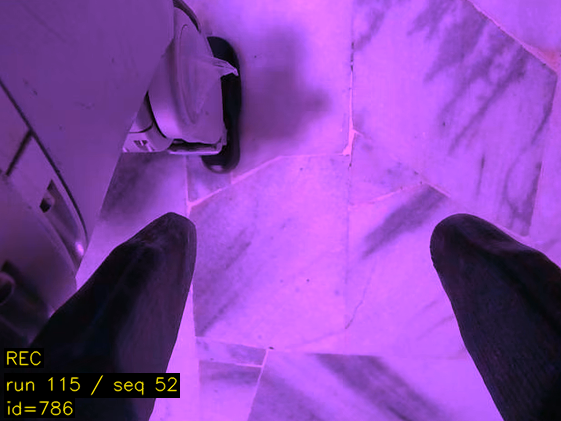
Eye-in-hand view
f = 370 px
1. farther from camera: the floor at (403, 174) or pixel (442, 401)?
pixel (442, 401)
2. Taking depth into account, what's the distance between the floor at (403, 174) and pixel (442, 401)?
approx. 495 mm
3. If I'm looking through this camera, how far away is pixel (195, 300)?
approx. 685 mm
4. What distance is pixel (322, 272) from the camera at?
approx. 665 mm
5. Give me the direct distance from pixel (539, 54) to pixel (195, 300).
approx. 699 mm
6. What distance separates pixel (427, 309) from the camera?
approx. 688 mm
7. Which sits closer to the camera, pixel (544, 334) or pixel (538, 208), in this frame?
pixel (544, 334)
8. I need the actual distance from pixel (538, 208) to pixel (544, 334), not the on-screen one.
approx. 699 mm
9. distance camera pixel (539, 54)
approx. 556 mm
